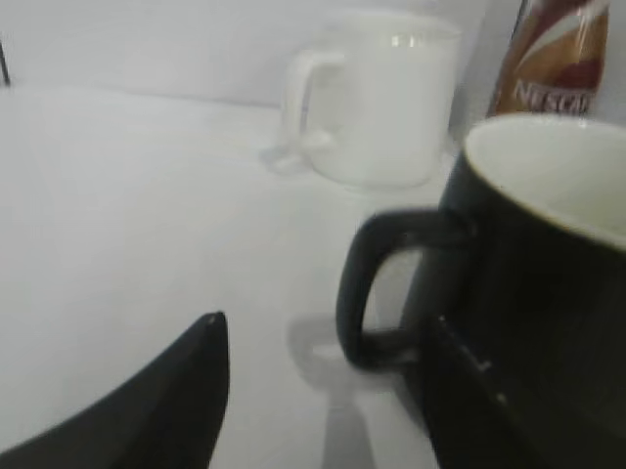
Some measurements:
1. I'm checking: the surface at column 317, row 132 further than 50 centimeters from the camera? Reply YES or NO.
NO
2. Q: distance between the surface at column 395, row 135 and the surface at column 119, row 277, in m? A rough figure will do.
0.16 meters
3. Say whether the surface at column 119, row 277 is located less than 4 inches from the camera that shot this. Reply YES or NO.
NO
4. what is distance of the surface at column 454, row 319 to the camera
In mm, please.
138 millimeters
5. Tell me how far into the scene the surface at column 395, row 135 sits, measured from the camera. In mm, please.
274 millimeters
